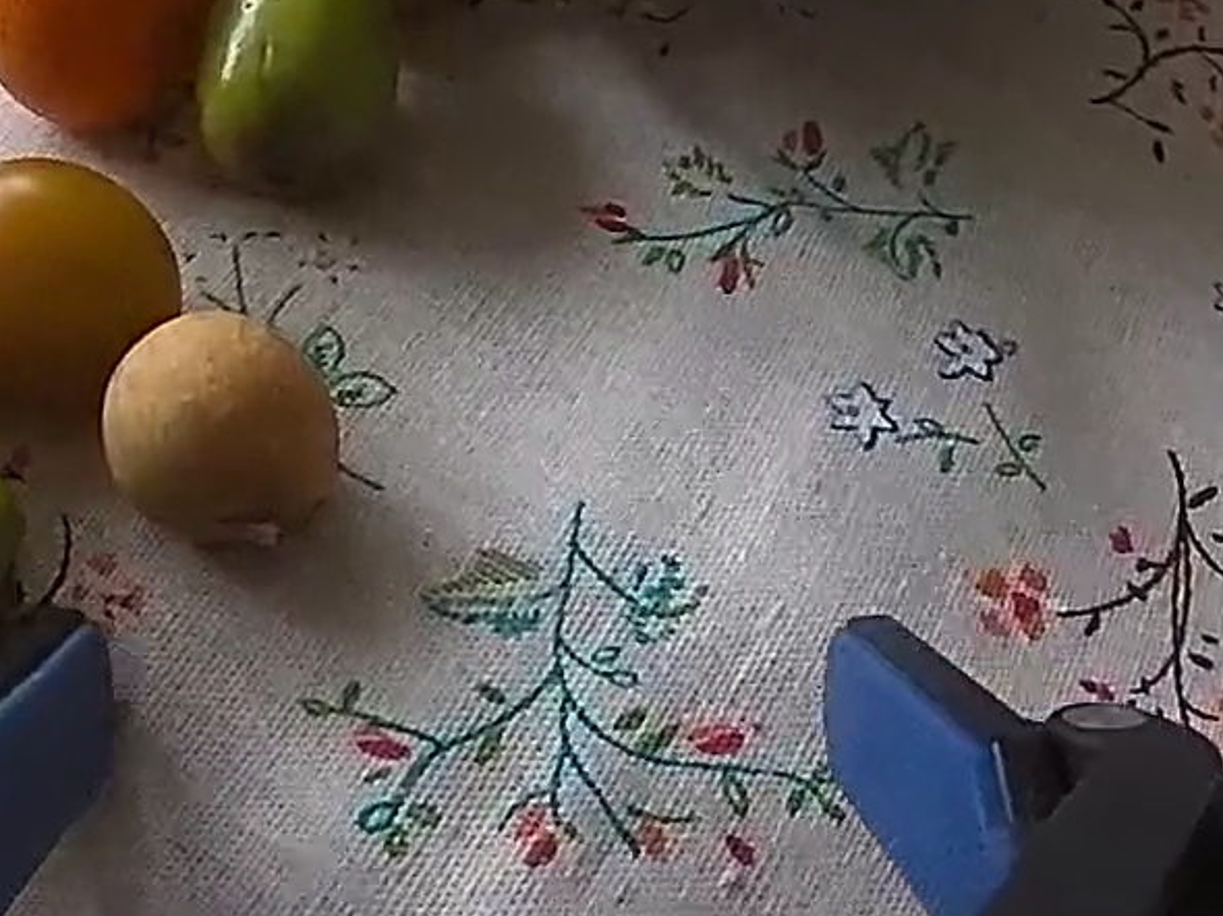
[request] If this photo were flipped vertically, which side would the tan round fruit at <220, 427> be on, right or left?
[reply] left
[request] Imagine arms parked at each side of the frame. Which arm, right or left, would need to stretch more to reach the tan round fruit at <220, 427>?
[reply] right
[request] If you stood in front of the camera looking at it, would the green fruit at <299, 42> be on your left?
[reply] no
